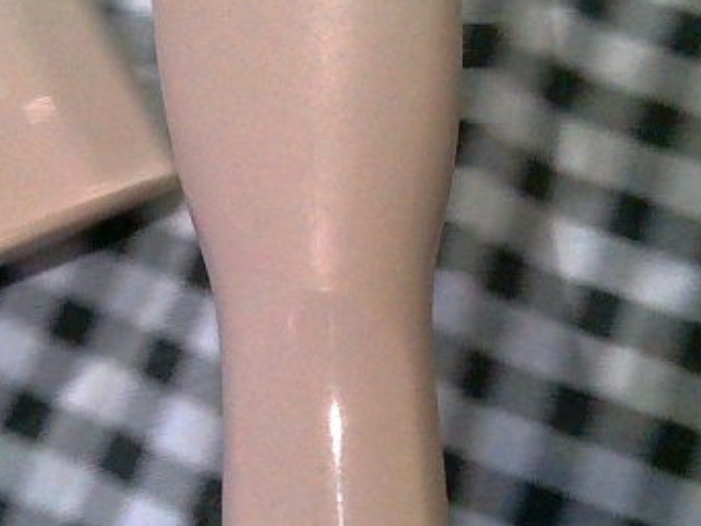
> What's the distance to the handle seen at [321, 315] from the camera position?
8.3 cm.
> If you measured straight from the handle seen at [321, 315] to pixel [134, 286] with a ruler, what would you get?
8.2 cm.
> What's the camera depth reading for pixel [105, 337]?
15.3 cm.
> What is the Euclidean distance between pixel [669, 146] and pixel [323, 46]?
10.3 cm.
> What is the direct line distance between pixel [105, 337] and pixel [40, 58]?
5.8 cm.
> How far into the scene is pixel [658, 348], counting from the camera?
16.1 cm.
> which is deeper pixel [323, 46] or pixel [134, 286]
Pixel [134, 286].
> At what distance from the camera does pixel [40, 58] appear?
16.2 cm.
